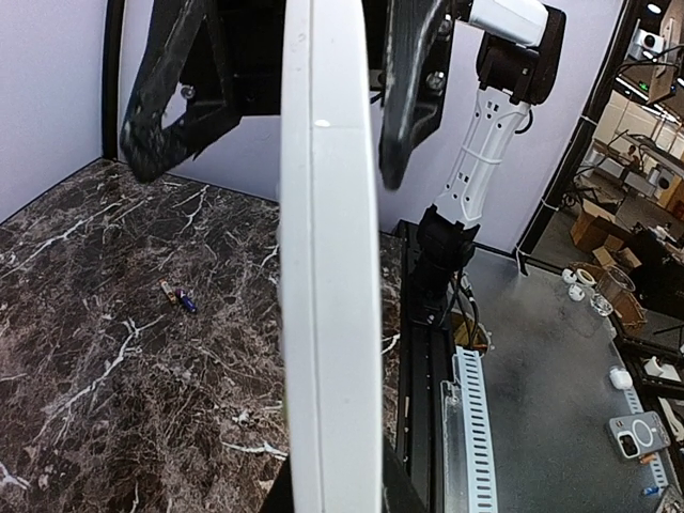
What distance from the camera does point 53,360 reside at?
0.327 metres

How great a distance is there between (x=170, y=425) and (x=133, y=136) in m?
0.338

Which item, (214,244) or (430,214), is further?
(214,244)

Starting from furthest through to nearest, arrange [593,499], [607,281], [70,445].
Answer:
[607,281]
[593,499]
[70,445]

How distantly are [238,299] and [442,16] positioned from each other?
1.485ft

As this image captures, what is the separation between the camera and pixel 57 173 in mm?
615

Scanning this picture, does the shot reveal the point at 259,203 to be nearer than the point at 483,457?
No

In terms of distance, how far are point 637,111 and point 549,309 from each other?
4.947 meters

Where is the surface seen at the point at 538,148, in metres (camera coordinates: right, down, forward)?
(0.418, -0.224, 0.646)

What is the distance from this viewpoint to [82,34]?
0.535m

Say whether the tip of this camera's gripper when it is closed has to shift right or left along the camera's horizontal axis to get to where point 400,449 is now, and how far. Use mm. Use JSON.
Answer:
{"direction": "right", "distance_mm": 71}

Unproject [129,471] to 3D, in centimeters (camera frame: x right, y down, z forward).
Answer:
(-19.2, 20.2, 26.8)

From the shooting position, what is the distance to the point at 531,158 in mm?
662

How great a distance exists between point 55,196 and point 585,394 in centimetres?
102.0

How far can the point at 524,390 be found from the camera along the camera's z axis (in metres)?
0.463

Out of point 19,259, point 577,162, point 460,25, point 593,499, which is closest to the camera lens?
point 593,499

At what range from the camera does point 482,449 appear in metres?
0.373

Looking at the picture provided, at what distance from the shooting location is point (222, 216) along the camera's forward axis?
64.0cm

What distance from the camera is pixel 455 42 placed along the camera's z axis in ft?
1.893

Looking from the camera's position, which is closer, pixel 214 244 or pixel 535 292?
pixel 214 244

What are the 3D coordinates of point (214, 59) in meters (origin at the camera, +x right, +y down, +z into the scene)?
(-0.044, -0.073, 0.117)

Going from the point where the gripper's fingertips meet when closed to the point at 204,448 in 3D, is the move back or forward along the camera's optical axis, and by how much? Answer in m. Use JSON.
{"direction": "forward", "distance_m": 0.221}

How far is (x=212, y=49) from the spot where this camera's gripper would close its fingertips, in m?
0.140

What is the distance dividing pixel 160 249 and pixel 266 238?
180mm

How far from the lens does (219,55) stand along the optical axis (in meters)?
0.121

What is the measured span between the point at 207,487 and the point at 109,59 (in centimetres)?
84.5

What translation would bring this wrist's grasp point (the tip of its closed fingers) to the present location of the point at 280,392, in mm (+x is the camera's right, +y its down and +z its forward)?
(-62, 97, 298)
